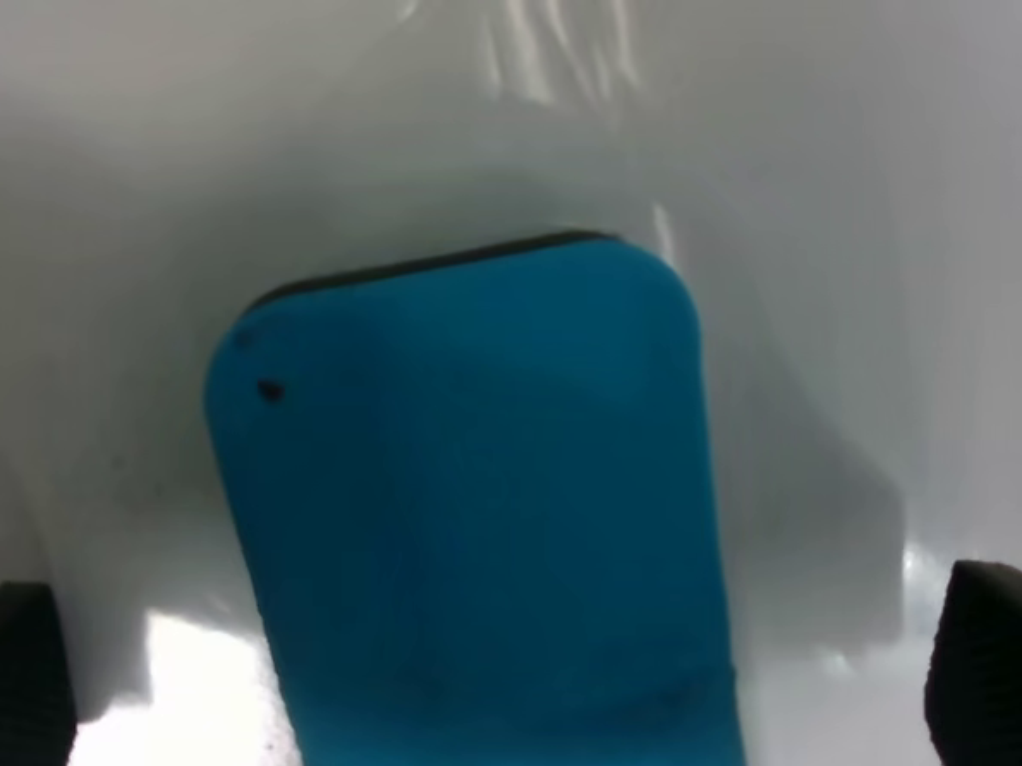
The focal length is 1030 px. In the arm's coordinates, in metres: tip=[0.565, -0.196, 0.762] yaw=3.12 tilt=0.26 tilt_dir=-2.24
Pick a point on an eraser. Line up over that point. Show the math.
Eraser: pixel (480, 514)
Where the gripper would land: (514, 684)
Gap right in the image ≈ -0.005 m
Gap up in the image ≈ 0.023 m
Image right, in the arm's axes = (cos(yaw), sin(yaw)) = (cos(3.12), sin(3.12)) = (-1.000, 0.022)
Image up, in the arm's axes = (-sin(yaw), cos(yaw)) = (-0.022, -1.000)
Move = gap right * image right + gap up * image up = -0.005 * (-1.000, 0.022) + 0.023 * (-0.022, -1.000) = (0.004, -0.023) m
New position = tip + move = (0.565, -0.196) + (0.004, -0.023) = (0.569, -0.219) m
Length of the move = sqrt(0.004^2 + (-0.023)^2) = 0.023 m
Already lined up (within 0.02 m)? 0.023 >= 0.02, so no
